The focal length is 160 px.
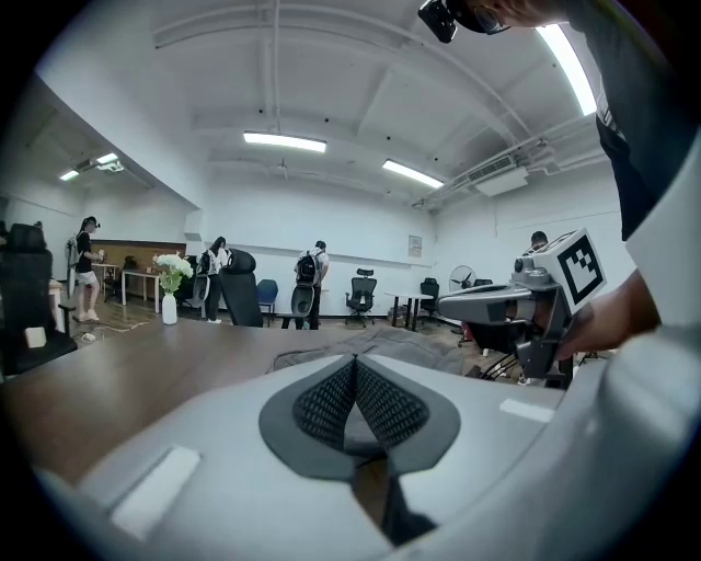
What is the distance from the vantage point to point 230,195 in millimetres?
2758

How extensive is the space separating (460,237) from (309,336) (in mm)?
3919

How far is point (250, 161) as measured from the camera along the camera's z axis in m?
2.508

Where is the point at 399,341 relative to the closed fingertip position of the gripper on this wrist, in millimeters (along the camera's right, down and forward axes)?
(127, 133, 335)

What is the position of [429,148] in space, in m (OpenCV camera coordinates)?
(1.359, -2.237, 2.311)

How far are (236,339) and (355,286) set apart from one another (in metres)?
2.775

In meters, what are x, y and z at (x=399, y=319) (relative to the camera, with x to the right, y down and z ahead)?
(1.034, 0.949, 3.488)

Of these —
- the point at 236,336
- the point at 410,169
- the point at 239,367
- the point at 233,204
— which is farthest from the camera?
the point at 233,204

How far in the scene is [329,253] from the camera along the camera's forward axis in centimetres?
340.5

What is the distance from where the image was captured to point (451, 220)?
356.6 cm

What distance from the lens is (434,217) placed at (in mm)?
4102

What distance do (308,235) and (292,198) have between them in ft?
2.735

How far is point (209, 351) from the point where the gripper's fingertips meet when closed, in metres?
0.526

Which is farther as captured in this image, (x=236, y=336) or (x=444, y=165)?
(x=444, y=165)

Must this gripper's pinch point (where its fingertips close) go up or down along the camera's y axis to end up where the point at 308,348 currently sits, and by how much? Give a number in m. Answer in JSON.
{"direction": "down", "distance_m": 0.188}

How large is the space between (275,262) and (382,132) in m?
3.067

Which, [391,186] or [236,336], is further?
[391,186]

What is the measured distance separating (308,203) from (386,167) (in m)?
1.732

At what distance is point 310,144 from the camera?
185.4cm

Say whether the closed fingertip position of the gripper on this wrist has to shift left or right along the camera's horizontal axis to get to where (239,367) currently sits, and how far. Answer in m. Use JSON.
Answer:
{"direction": "left", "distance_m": 0.293}

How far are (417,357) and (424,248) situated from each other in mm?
4152

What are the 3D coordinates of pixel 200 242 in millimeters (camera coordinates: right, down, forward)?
(-3081, -685, 2651)

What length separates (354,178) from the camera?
3107 millimetres

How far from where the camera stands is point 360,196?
351.9 centimetres

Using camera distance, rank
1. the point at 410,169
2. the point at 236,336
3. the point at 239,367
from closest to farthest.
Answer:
1. the point at 239,367
2. the point at 236,336
3. the point at 410,169

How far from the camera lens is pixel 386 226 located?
371.1cm

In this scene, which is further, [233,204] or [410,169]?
[233,204]
